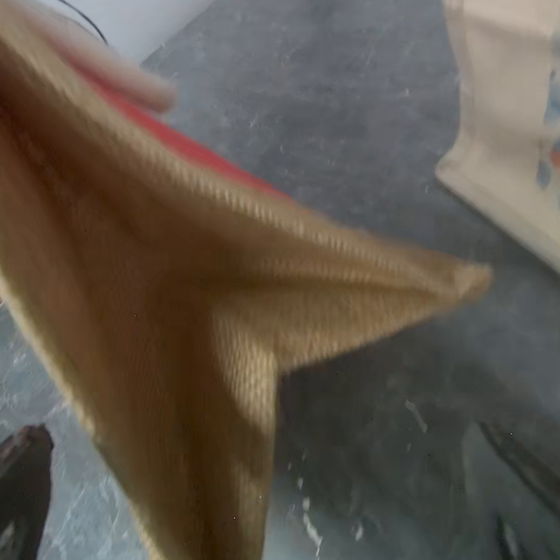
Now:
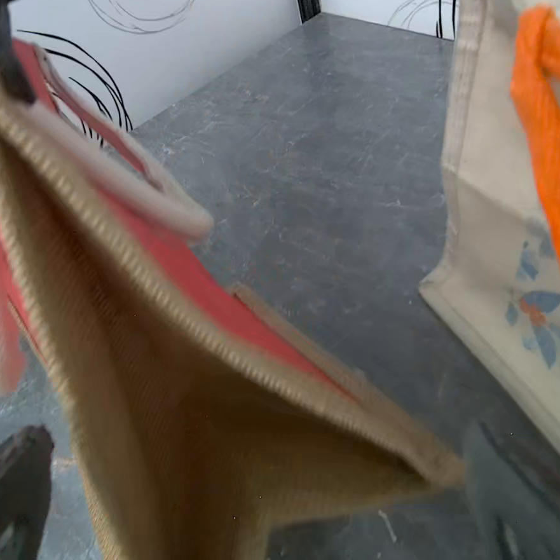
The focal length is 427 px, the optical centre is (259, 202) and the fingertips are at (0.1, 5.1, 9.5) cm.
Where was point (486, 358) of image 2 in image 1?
[517, 231]
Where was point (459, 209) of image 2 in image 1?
[470, 59]
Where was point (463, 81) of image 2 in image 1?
out of view
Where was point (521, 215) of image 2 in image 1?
[544, 34]
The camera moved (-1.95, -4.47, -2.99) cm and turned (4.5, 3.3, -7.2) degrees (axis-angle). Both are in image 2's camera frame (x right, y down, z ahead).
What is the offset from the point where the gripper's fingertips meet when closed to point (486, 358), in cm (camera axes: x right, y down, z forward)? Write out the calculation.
In image 1: (517, 231)
Lens distortion: small, but non-square pixels can throw off triangulation
Estimated depth ≈ 28.5 cm
Right of the camera ≈ 15.2 cm
Down from the camera ≈ 9.8 cm
Offset = (right, down, depth) - fingertips = (15.2, 9.8, 28.5) - (0.1, 5.1, 9.5) = (15.1, 4.7, 19.0) cm
Between the fingers? no
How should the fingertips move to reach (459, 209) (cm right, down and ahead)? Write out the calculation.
In image 1: (470, 59)
Lens distortion: small, but non-square pixels can throw off triangulation
Estimated depth ≈ 27.5 cm
Right of the camera = (x - centre x) * depth / focal length = (459 - 259) * 27.5 / 427 = 12.9 cm
Down from the camera = (y - centre y) * depth / focal length = (209 - 202) * 27.5 / 427 = 0.5 cm
Offset = (right, down, depth) - fingertips = (12.9, 0.5, 27.5) - (0.1, 5.1, 9.5) = (12.8, -4.6, 18.0) cm
Between the fingers? no
